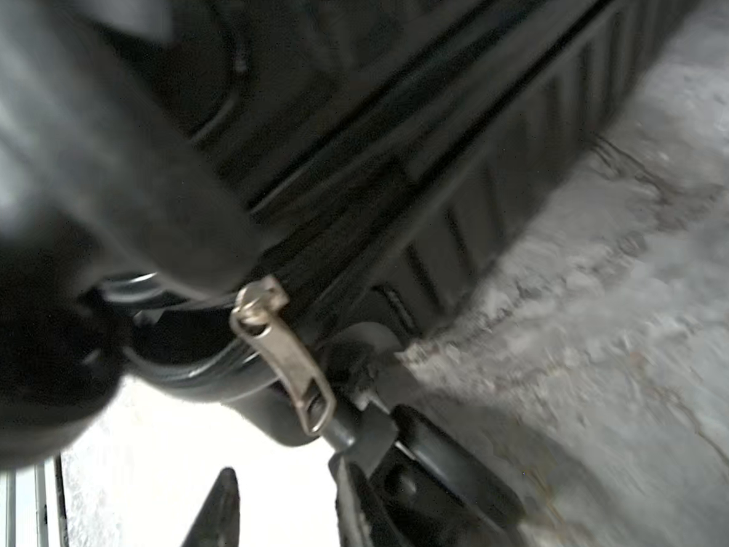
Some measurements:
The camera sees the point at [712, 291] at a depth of 18.5 centimetres.
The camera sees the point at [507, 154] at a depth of 14.0 centimetres.
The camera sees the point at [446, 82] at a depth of 10.1 centimetres.
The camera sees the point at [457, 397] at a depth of 20.0 centimetres.
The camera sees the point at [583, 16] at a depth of 12.7 centimetres.
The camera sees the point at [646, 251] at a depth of 20.1 centimetres.
